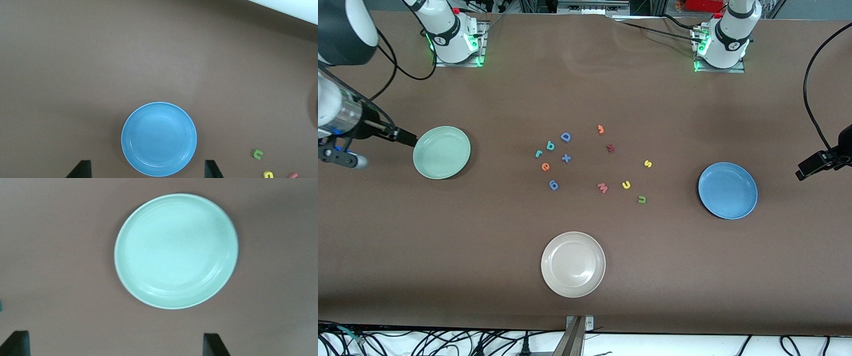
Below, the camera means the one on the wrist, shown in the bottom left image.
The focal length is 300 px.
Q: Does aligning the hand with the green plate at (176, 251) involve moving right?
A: Yes
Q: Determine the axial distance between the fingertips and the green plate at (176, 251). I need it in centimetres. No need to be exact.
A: 33 centimetres ahead.
